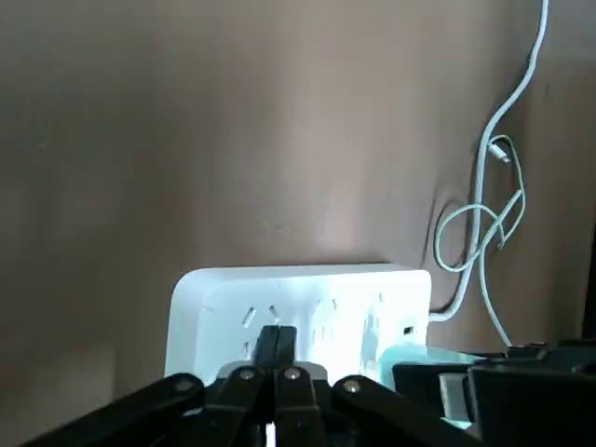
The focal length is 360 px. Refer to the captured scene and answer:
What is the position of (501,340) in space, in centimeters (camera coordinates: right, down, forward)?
(26.7, 14.8, 47.3)

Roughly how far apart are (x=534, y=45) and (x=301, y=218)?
45.8cm

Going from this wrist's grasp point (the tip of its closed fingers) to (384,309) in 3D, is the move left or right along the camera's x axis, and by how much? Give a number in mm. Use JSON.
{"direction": "right", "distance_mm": 60}

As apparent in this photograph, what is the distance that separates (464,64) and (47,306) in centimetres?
36.7

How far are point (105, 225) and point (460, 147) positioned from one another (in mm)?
315

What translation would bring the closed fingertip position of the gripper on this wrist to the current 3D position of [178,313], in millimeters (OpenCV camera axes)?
(-41, -16, -9)

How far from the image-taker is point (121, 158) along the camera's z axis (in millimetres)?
139

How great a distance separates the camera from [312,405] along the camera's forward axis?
0.089m

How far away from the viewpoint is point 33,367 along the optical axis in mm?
125

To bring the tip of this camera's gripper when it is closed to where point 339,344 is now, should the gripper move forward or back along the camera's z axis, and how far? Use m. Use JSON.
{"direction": "forward", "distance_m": 0.038}

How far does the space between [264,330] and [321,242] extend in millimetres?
87

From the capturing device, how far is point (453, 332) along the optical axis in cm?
36.6

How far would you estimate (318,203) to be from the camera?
0.216m

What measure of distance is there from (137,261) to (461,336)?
13.70 inches

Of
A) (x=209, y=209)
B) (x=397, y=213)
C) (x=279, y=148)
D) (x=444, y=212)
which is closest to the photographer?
(x=209, y=209)

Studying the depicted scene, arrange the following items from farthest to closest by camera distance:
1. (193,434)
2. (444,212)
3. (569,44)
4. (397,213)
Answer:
(569,44)
(444,212)
(397,213)
(193,434)

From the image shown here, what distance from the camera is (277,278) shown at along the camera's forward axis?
6.40 inches

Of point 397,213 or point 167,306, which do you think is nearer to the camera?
point 167,306

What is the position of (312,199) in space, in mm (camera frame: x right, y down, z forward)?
(7, -17, 212)

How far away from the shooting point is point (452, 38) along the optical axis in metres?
0.314

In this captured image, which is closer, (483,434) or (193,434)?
(193,434)

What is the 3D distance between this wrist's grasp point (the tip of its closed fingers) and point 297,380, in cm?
5.2

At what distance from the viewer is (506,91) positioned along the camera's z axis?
413mm

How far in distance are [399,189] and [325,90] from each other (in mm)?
101

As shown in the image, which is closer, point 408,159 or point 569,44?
point 408,159

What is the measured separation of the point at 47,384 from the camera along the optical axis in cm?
12.8

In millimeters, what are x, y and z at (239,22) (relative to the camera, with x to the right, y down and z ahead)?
(-28, -98, 170)
